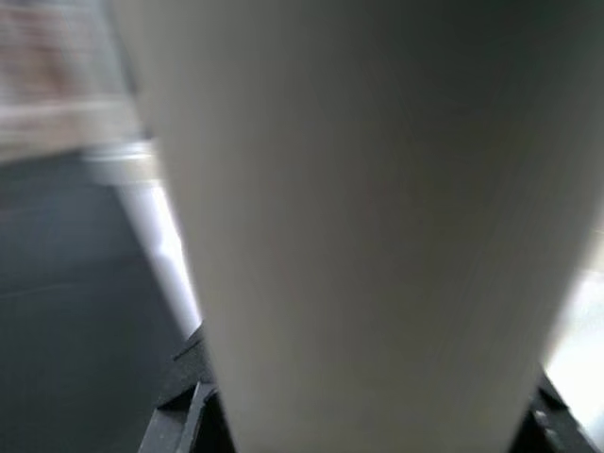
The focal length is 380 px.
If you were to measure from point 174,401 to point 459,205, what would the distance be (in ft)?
0.188

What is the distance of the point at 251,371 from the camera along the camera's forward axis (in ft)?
0.202

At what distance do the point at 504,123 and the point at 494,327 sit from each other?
1.07 inches

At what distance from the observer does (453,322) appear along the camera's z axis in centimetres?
5.0

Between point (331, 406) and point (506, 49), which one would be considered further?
point (331, 406)

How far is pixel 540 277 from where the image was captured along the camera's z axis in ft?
0.161

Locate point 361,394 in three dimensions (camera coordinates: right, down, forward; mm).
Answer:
(9, 26, 58)

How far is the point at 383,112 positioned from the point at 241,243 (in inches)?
1.00

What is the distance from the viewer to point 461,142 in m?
0.041

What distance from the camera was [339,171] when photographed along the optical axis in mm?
45

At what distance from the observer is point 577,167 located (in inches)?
1.73

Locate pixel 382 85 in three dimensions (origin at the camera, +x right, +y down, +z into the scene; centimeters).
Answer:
(0.9, -1.5, 4.1)

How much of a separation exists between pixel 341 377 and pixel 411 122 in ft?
0.124

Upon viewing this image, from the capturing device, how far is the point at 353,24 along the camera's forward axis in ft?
0.129

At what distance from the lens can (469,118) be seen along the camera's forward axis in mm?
41

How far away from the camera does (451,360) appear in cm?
5.3

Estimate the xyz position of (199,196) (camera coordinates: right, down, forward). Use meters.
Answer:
(-0.014, -0.004, 0.053)
